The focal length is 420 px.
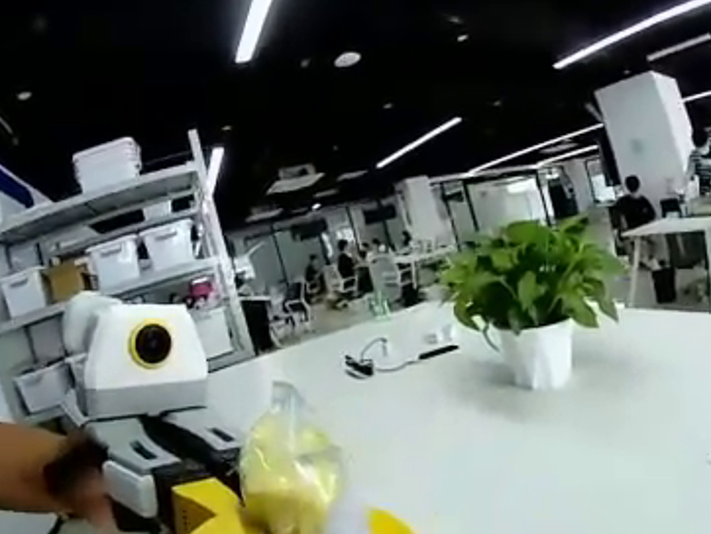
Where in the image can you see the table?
[655, 487]

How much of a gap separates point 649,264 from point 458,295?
3.892 metres

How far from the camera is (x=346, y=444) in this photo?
71.6 cm

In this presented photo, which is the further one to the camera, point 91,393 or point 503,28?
point 503,28

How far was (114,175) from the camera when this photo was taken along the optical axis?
2.212 metres

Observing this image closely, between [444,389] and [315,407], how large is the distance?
12.46 inches

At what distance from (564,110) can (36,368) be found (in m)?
6.428

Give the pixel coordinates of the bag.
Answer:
[287, 468]

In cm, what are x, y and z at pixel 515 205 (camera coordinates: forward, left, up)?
(525.9, -215.5, 87.1)

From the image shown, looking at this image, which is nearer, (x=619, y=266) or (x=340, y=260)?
(x=619, y=266)

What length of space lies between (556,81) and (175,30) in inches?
165.40

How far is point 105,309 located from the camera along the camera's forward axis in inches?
7.89

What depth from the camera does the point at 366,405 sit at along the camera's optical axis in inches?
35.61

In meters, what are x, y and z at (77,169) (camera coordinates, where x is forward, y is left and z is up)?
(2.115, 1.688, 0.672)

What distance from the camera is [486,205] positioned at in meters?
5.385

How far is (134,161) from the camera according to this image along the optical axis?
90.90 inches

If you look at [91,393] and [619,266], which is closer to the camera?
[91,393]

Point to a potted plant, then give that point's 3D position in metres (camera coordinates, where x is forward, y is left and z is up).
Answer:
[527, 281], at (0.659, -0.291, -0.018)

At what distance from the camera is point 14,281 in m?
1.759

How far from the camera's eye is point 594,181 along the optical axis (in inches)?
194.25
